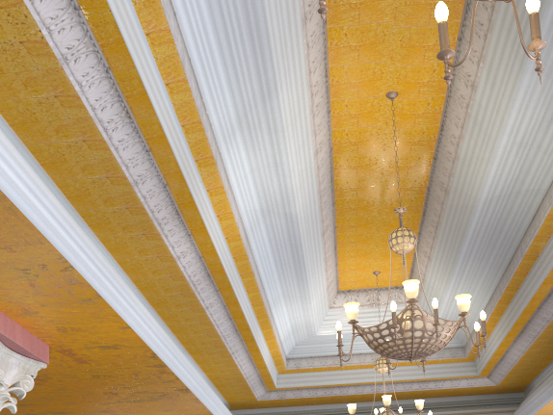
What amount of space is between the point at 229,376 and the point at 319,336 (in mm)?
1534

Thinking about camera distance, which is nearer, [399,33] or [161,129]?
[161,129]

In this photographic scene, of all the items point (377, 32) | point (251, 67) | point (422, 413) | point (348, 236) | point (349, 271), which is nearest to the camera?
point (251, 67)

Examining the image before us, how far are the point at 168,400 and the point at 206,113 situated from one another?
408cm

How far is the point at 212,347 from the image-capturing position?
28.9 feet

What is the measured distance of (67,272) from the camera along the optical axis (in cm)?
500

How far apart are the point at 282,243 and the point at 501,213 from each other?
1.99 meters

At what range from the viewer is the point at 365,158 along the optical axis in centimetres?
761

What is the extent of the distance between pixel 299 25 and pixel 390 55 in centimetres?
101

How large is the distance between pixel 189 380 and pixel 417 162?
2947 mm

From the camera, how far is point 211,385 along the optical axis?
1053 cm

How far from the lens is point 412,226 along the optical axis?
904cm

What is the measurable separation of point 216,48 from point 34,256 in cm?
159

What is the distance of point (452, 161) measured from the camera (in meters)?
7.33

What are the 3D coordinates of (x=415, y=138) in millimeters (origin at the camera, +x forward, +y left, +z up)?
(7325, -1170, 551)

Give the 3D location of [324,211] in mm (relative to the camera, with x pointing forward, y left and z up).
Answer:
(8198, -459, -50)

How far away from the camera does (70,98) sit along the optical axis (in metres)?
4.39

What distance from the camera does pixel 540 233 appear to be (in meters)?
7.13

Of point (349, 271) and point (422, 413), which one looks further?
point (422, 413)

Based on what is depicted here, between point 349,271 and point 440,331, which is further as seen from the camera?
point 349,271

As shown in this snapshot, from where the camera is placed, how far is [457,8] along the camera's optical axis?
5.82m

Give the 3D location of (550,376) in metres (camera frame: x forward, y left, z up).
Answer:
(9.71, -3.28, -1.98)

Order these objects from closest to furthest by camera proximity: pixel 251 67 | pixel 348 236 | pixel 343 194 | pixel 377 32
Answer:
pixel 251 67, pixel 377 32, pixel 343 194, pixel 348 236
